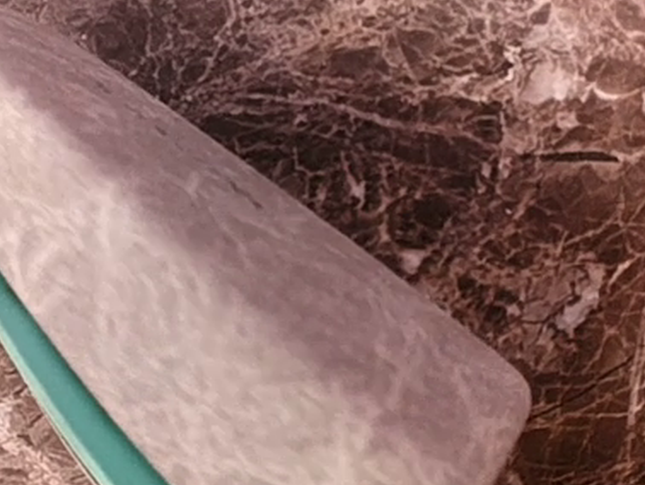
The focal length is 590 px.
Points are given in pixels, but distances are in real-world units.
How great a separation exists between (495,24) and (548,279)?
62mm

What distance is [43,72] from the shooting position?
0.070 m

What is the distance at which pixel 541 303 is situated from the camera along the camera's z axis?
115 mm

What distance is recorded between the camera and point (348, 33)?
0.144m

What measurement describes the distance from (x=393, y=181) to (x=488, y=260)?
28 millimetres

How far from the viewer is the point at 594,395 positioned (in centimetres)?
10.7

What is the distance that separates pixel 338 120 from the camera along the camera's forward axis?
14.0 cm

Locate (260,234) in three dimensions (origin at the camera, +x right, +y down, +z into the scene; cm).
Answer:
(-0.6, -0.1, 6.0)

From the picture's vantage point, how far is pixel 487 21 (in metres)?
0.132

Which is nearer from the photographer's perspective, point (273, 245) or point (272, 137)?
point (273, 245)

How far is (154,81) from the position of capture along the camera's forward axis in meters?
0.164

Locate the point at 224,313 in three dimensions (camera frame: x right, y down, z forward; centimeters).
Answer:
(-0.8, 0.5, 4.4)

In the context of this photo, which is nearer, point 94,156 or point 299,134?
point 94,156

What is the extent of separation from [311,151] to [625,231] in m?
0.074

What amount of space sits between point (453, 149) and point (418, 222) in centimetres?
1.9

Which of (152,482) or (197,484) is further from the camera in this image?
(152,482)

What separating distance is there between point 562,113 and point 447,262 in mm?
43

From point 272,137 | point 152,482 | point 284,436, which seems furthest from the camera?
point 272,137

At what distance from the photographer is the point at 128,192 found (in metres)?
0.051

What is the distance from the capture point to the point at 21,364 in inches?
5.67

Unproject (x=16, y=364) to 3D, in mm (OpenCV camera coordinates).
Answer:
(-86, 33, 147)

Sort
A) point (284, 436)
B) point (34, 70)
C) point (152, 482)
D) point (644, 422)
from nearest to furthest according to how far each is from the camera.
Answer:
point (284, 436) → point (34, 70) → point (644, 422) → point (152, 482)
